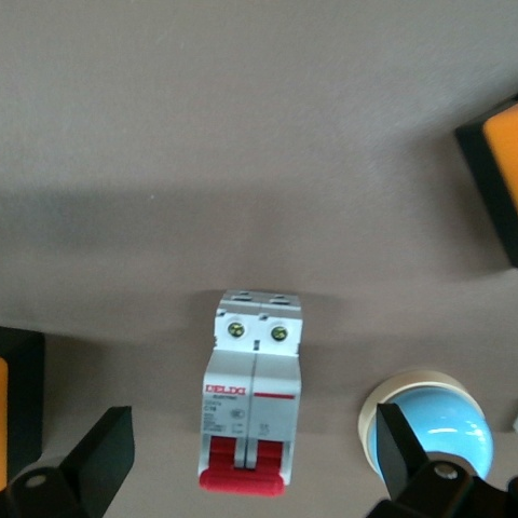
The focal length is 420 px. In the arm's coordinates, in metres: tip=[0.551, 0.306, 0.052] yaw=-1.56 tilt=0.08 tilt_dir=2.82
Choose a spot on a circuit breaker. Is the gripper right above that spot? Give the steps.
Circuit breaker: pixel (251, 383)
Spot straight below the gripper: (254, 412)
Offset right in the image ≈ 0.000 m
Offset up in the image ≈ 0.016 m
Image right, in the arm's axes = (cos(yaw), sin(yaw)) = (cos(-1.56), sin(-1.56)) = (0.011, -1.000)
Image up, in the arm's axes = (-sin(yaw), cos(yaw)) = (1.000, 0.011)
Move = offset right · image right + offset up · image up = 0.000 · (0.011, -1.000) + 0.016 · (1.000, 0.011) = (0.016, 0.000) m
Target = tip + move = (0.551, 0.306) + (0.016, 0.000) = (0.567, 0.306) m
Distance to move = √(0.016² + 0.000²) = 0.016 m
Lined up (within 0.02 m)? 0.016 < 0.02, so yes
